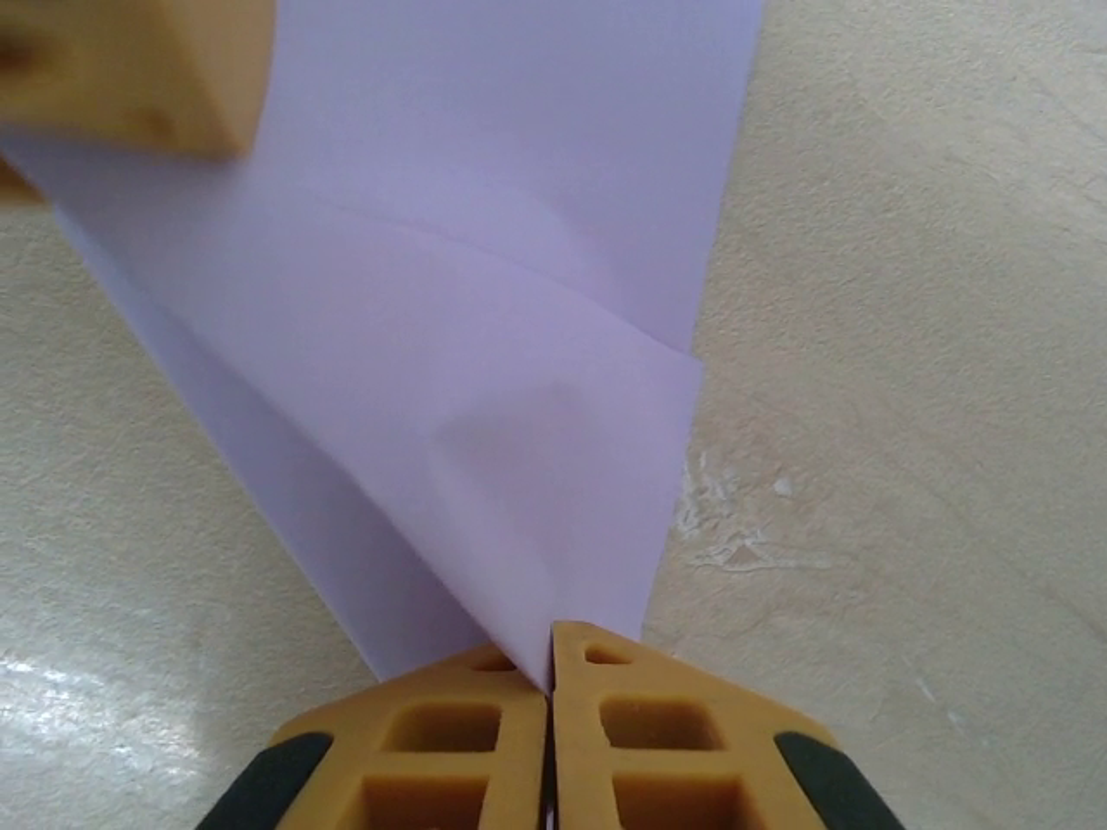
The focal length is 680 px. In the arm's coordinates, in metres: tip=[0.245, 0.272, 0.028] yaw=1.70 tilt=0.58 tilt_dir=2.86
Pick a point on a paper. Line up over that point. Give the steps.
Paper: at (421, 312)
Where the gripper would land: (530, 627)
Gap right in the image: about -0.018 m
Gap up in the image: about 0.049 m
Image right, in the arm's axes = (cos(yaw), sin(yaw)) = (cos(1.70), sin(1.70)) = (-0.129, 0.992)
Image up, in the arm's axes = (-sin(yaw), cos(yaw)) = (-0.992, -0.129)
Move = gap right * image right + gap up * image up = -0.018 * (-0.129, 0.992) + 0.049 * (-0.992, -0.129) = (-0.046, -0.024) m
Goal = tip + move = (0.245, 0.272) + (-0.046, -0.024) = (0.199, 0.248) m
Length of the move = sqrt((-0.046)^2 + (-0.024)^2) = 0.052 m
Already lined up (within 0.02 m)? 0.052 >= 0.02, so no
